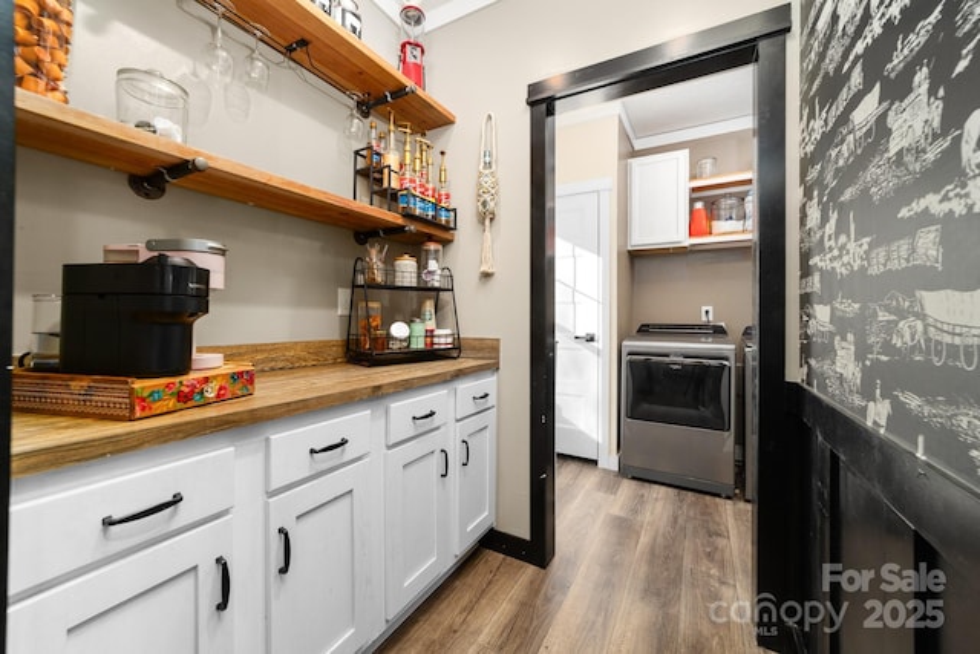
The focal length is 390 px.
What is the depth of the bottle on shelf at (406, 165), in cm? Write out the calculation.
Edges: (408, 127), (403, 213)
True size ≈ 37.6 cm
Size in pixels = √((408 − 403)² + (213 − 127)²) = 86 px
Distance from the camera = focal length × true size / size in pixels = 390 × 37.6 / 86 = 170.5 cm
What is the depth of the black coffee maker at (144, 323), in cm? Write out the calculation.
Edges: (61, 312), (208, 312)
True size ≈ 30.9 cm
Size in pixels = 208 − 61 = 147 px
Distance from the camera = focal length × true size / size in pixels = 390 × 30.9 / 147 = 82.0 cm
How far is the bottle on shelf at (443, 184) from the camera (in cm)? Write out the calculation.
Edges: (442, 150), (445, 224)
True size ≈ 36.8 cm
Size in pixels = √((445 − 442)² + (224 − 150)²) = 74 px
Distance from the camera = focal length × true size / size in pixels = 390 × 36.8 / 74 = 193.9 cm
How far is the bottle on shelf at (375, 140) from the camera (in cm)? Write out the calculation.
Edges: (374, 120), (376, 166)
True size ≈ 20.3 cm
Size in pixels = √((376 − 374)² + (166 − 120)²) = 46 px
Distance from the camera = focal length × true size / size in pixels = 390 × 20.3 / 46 = 172.1 cm
